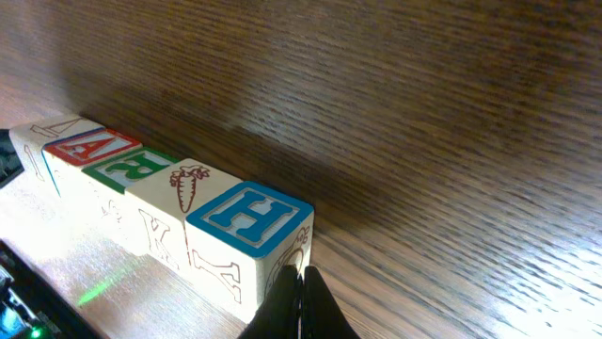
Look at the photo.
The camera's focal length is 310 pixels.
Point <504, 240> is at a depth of 7.4 cm.
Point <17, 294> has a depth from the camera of 40.3 cm.
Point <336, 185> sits 9.4 cm from the camera.
